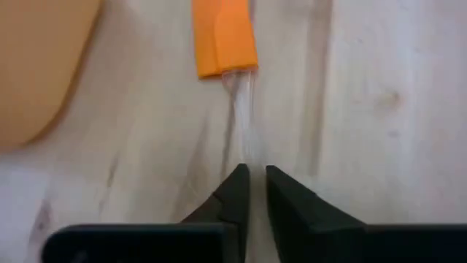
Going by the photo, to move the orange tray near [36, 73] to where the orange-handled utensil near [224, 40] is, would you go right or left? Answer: right
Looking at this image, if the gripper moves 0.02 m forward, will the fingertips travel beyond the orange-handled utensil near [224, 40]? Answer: no
